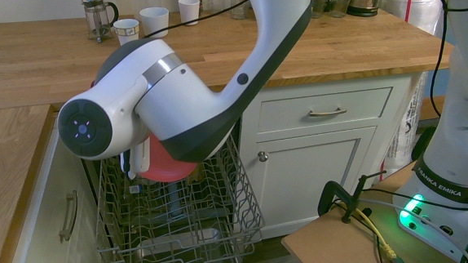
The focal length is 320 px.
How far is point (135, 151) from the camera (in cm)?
55.3
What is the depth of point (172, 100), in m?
0.40
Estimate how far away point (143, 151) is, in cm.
58.8
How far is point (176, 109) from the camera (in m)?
0.40
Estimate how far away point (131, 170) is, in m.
0.56
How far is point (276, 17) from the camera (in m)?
0.36
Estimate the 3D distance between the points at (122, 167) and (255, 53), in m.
0.30
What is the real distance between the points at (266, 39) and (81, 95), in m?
0.23
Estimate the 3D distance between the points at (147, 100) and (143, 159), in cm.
21.6
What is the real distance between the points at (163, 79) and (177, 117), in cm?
5.0
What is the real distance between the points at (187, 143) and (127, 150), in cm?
17.9
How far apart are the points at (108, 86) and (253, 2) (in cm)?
19.8
